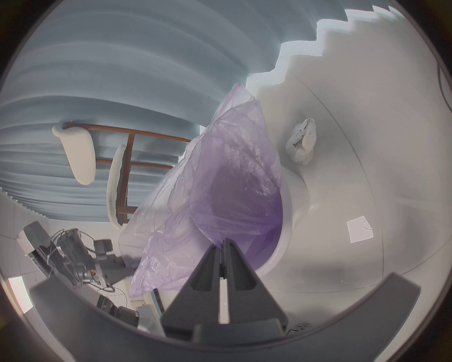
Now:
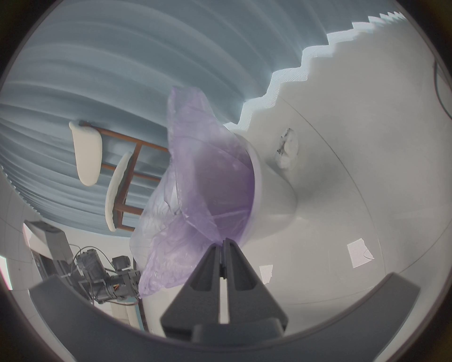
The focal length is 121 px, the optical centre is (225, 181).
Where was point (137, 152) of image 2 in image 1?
[131, 142]
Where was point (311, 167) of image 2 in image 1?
[327, 163]
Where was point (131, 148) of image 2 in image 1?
[124, 140]
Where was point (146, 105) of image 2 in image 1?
[133, 91]
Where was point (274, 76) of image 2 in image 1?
[283, 48]
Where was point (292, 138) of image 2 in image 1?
[310, 130]
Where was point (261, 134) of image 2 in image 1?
[271, 118]
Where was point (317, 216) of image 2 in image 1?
[328, 216]
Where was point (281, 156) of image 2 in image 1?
[296, 150]
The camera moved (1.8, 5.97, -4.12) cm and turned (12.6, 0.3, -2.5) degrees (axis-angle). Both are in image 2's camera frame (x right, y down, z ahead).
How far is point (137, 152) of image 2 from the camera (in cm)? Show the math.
In image 1: (131, 142)
Lens distortion: too large to triangulate
Estimated depth ≈ 54.6 cm
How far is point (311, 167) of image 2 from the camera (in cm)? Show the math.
In image 1: (327, 163)
Lens distortion: too large to triangulate
Estimated depth ≈ 29.4 cm
